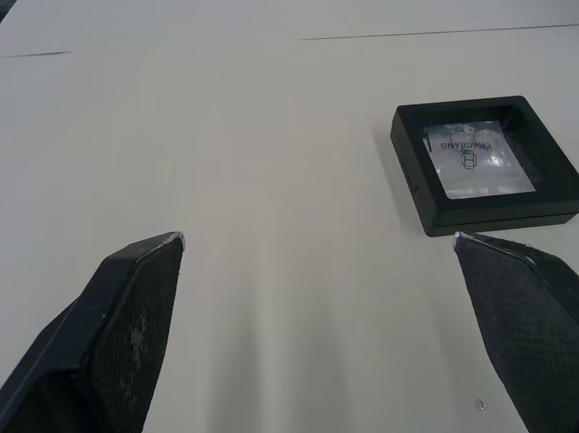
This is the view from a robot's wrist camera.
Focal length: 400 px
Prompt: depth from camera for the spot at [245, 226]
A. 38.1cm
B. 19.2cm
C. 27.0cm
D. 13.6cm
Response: B

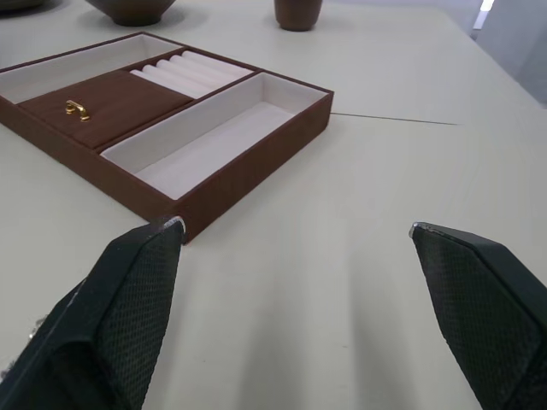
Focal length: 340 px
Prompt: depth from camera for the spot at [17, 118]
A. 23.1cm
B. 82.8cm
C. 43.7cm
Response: A

